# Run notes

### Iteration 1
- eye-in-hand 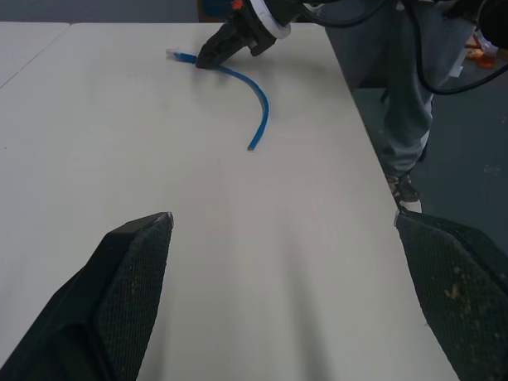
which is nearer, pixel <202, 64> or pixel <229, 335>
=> pixel <229, 335>
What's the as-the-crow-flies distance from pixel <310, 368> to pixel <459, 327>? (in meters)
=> 0.115

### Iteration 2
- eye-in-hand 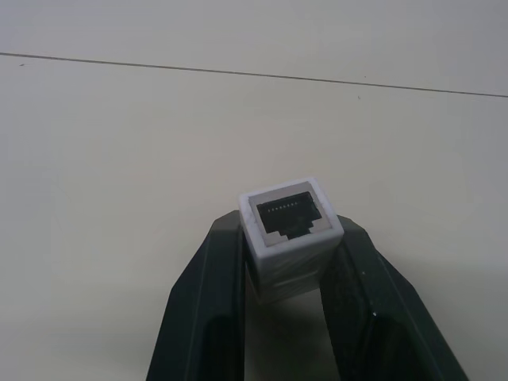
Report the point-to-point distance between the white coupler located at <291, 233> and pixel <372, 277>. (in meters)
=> 0.019

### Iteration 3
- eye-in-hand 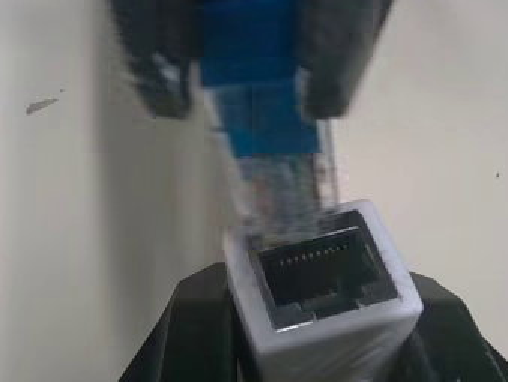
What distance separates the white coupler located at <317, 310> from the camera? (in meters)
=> 0.069
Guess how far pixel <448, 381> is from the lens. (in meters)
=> 0.064
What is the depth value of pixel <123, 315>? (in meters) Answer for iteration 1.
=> 0.067
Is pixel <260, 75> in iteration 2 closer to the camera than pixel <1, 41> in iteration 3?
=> Nope.

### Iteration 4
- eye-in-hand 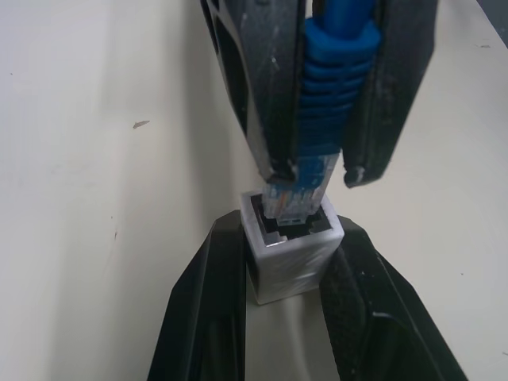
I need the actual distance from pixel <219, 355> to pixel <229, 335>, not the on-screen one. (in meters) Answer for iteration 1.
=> 0.012

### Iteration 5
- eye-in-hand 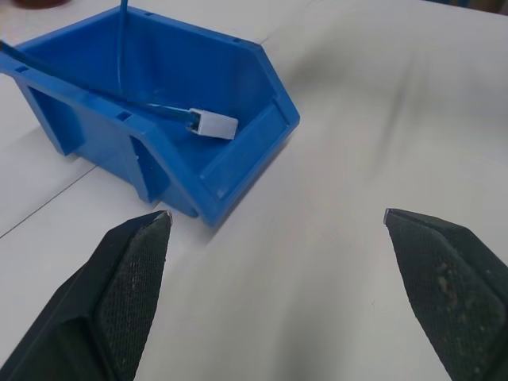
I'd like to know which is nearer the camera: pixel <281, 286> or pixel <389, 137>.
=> pixel <281, 286>
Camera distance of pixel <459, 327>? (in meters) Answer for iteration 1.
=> 0.070
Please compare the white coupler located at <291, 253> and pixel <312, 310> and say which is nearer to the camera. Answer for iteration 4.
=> white coupler located at <291, 253>
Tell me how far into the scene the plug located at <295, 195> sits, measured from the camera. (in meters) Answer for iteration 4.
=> 0.066
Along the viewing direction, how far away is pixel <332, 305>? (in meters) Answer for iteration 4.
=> 0.076
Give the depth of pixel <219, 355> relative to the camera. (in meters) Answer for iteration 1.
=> 0.166
